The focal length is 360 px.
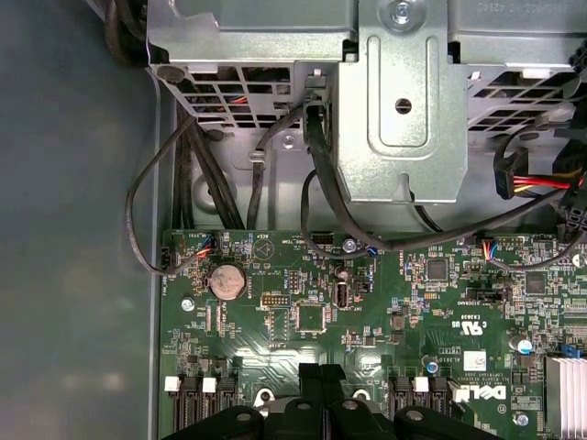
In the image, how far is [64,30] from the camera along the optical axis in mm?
127

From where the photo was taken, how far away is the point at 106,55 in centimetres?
15.5

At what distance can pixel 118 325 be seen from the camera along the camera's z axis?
0.170 metres

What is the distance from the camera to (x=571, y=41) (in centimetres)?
13.6

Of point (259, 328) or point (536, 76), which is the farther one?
point (259, 328)

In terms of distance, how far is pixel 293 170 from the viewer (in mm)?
230

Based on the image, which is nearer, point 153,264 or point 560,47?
point 560,47

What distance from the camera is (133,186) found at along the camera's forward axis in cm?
17.8

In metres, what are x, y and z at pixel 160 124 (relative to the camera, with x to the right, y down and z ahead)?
(-0.078, -0.059, 0.210)

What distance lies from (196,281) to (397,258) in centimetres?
11.9

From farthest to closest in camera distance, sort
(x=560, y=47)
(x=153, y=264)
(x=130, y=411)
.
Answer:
(x=153, y=264), (x=130, y=411), (x=560, y=47)

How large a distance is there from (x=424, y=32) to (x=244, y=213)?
0.141 m

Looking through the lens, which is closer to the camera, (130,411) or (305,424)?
(305,424)

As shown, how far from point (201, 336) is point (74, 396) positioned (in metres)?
0.082

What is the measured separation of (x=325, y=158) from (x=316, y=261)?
0.087 metres

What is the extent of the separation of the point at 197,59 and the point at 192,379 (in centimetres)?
15.9

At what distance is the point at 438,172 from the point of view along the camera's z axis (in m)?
0.133

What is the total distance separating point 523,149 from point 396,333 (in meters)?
0.118

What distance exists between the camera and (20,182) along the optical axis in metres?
0.107

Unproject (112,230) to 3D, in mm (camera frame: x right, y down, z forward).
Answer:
(-82, 3, 163)

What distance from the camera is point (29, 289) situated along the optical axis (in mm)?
112

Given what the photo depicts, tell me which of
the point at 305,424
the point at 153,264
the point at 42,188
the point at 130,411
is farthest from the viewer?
the point at 153,264

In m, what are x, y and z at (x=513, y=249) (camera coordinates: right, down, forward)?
(0.130, 0.015, 0.213)
